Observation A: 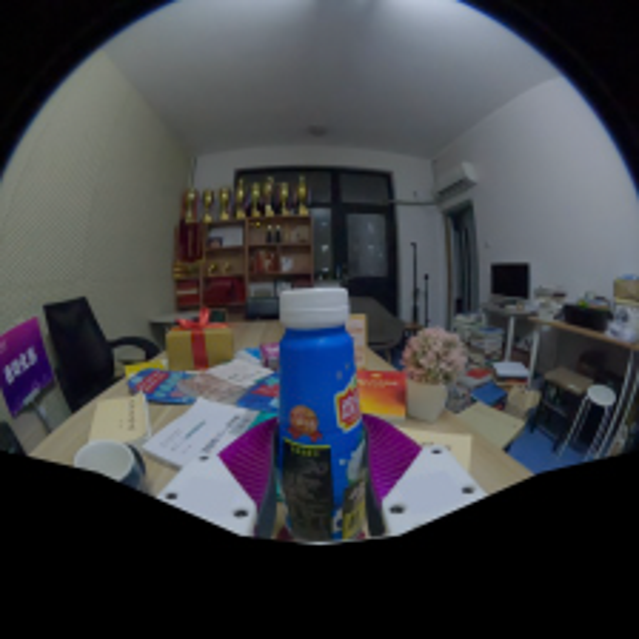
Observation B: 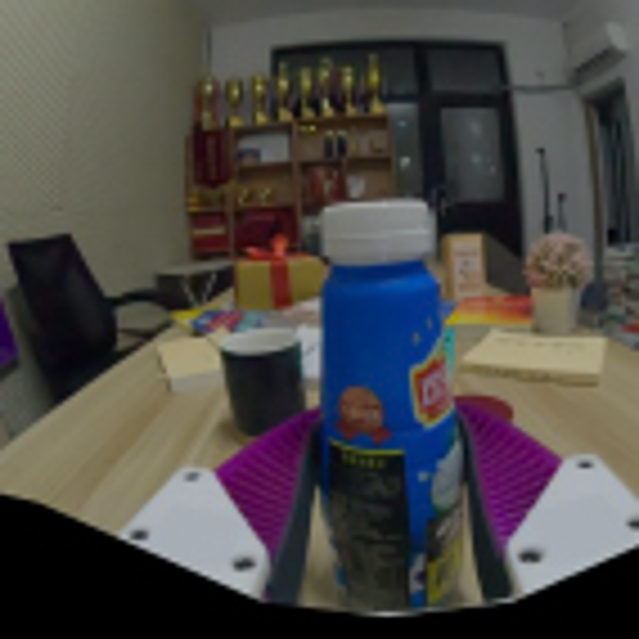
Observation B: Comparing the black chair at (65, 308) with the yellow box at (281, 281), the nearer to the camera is the yellow box.
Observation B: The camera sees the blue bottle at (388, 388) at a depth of 0.103 metres.
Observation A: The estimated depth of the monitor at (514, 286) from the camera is 1.919 metres.
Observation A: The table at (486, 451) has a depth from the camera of 0.278 metres.
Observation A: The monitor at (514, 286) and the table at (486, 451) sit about 2.415 metres from each other.
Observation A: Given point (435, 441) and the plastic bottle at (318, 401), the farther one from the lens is point (435, 441).
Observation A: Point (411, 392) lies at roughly 0.407 metres from the camera.
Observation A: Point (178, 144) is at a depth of 2.191 metres.
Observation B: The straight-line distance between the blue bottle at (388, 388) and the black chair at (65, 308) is 1.615 metres.
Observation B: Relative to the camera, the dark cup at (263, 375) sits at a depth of 0.360 metres.
